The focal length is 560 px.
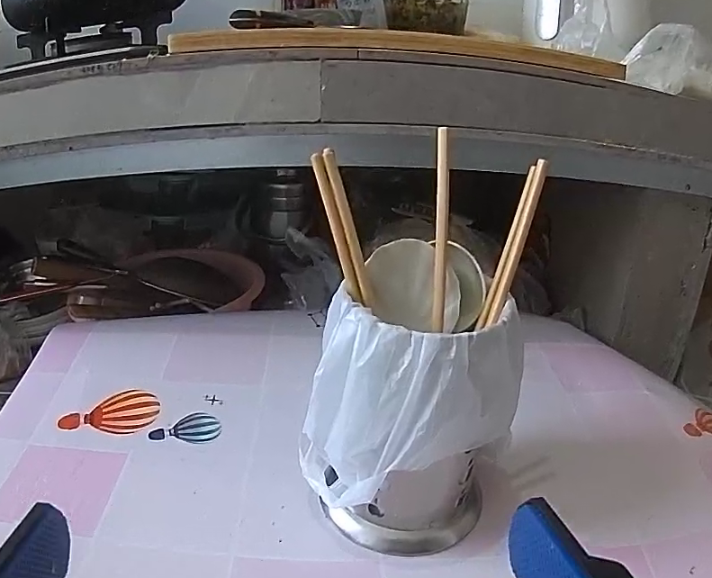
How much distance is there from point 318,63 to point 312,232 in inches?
19.18

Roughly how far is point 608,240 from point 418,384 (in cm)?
50.2

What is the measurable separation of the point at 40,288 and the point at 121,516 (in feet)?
1.56

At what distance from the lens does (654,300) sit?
64.0 centimetres

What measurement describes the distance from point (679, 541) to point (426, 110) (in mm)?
415

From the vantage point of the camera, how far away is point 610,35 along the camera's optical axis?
58.2 cm

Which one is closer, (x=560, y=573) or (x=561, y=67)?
(x=560, y=573)

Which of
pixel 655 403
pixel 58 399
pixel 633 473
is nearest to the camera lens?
pixel 633 473

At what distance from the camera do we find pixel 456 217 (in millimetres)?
735

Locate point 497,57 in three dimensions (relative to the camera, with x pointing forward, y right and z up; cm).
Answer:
(47.0, 13.4, 21.5)

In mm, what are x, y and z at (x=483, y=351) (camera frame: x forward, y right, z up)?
(289, 69, -32)

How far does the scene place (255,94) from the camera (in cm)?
45.7

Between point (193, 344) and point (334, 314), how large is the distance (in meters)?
0.29

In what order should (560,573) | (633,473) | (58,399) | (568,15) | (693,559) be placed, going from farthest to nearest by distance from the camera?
(568,15) → (58,399) → (633,473) → (693,559) → (560,573)

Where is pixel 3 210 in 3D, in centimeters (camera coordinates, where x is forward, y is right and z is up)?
(101.7, -75.4, 19.3)

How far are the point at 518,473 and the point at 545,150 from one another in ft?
1.04

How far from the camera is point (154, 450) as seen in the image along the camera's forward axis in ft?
1.37

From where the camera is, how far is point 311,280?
755 millimetres

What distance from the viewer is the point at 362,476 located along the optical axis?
30.7 cm

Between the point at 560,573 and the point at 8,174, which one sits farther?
the point at 8,174

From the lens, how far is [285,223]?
96.0 cm

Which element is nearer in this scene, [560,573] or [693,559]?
[560,573]

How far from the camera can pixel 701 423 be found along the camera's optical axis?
48.2 centimetres
